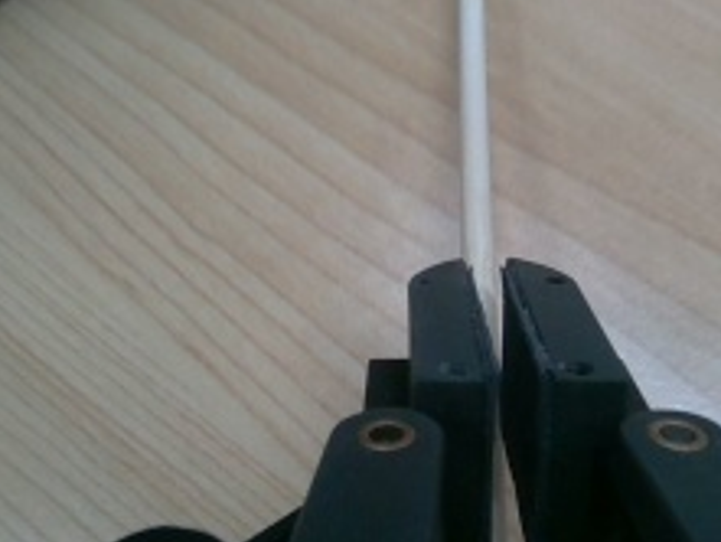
[request] How far away from the viewer does the spot at pixel column 660, row 148 sit (mm)? Tell me briefly.
[reply] The spot at pixel column 660, row 148 sits about 142 millimeters away.
[request] please estimate depth for the wooden stick at column 471, row 70
Use mm. Tell me briefly.
[reply] That's 156 millimeters.
[request] Depth check: is the spot at pixel column 301, row 419 in front of the spot at pixel column 517, row 279 from the camera's point of view?
[reply] no
